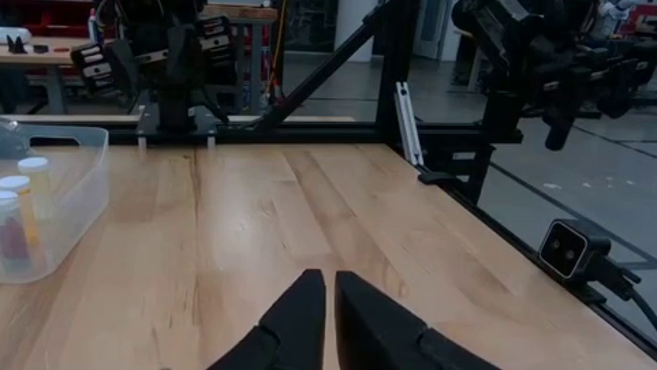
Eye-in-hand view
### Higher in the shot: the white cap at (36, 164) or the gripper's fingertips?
the white cap at (36, 164)

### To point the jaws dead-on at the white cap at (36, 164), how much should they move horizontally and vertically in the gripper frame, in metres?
0.267 m to the left, 0.042 m down

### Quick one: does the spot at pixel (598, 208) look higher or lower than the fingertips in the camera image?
higher

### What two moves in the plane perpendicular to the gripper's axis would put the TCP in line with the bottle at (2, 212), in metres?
0.248 m to the left, 0.061 m down

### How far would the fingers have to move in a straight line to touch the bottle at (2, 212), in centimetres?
34.9 cm

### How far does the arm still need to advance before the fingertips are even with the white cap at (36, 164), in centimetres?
32.7 cm

